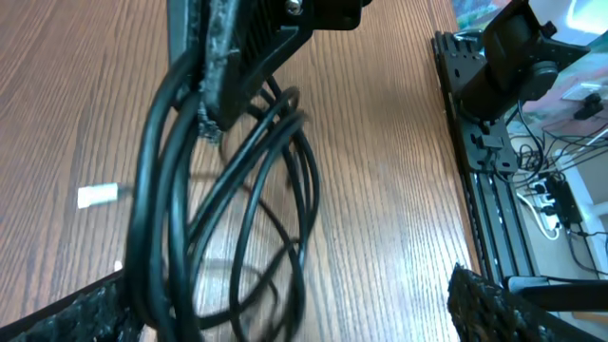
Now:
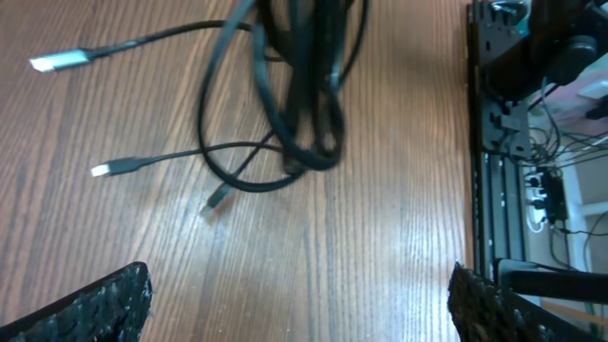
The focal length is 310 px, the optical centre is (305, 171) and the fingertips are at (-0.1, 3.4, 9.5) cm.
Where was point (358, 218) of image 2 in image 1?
[361, 256]
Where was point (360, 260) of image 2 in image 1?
[369, 298]
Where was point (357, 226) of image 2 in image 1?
[361, 264]
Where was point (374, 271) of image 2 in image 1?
[385, 307]
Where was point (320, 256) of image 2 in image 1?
[328, 299]
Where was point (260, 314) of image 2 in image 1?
out of view
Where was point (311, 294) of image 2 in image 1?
[324, 339]
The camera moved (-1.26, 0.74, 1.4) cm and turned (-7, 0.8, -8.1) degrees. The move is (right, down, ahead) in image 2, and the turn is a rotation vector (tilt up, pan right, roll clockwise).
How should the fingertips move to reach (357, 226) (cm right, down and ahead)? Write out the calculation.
In image 1: (361, 264)
Lens distortion: small
Corrected for the turn = (361, 264) rotated by (7, -0.8, 8.1) degrees = (344, 230)
Parallax in x = 344 - 357 = -13 px
Pixels from centre = 344 - 305 = 39 px
Depth = (focal length * move right - pixels from centre * move ahead) / parallax = (310 * (-1.26) - 39 * 1.4) / (-13) = (-390.6 - 54.6) / (-13) = -445.2 / (-13) = 34.2 cm
Right of the camera = (x - centre x) * depth / focal length = (357 - 305) * 34.2 / 310 = 5.7 cm
Down from the camera = (y - centre y) * depth / focal length = (226 - 171) * 34.2 / 310 = 6.1 cm
Offset = (right, down, depth) - fingertips = (5.7, 6.1, 34.2) - (-0.1, 3.4, 9.5) = (5.8, 2.7, 24.7) cm
Would closing now pinch that exact spot? no
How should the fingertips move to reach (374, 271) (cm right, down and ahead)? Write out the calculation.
In image 1: (385, 307)
Lens distortion: small
Corrected for the turn = (385, 307) rotated by (7, -0.8, 8.1) degrees = (360, 273)
Parallax in x = 360 - 374 = -14 px
Pixels from centre = 360 - 305 = 55 px
Depth = (focal length * move right - pixels from centre * move ahead) / parallax = (310 * (-1.26) - 55 * 1.4) / (-14) = (-390.6 - 77) / (-14) = -467.6 / (-14) = 33.4 cm
Right of the camera = (x - centre x) * depth / focal length = (374 - 305) * 33.4 / 310 = 7.4 cm
Down from the camera = (y - centre y) * depth / focal length = (271 - 171) * 33.4 / 310 = 10.8 cm
Offset = (right, down, depth) - fingertips = (7.4, 10.8, 33.4) - (-0.1, 3.4, 9.5) = (7.5, 7.4, 23.9) cm
Would closing now pinch that exact spot? no
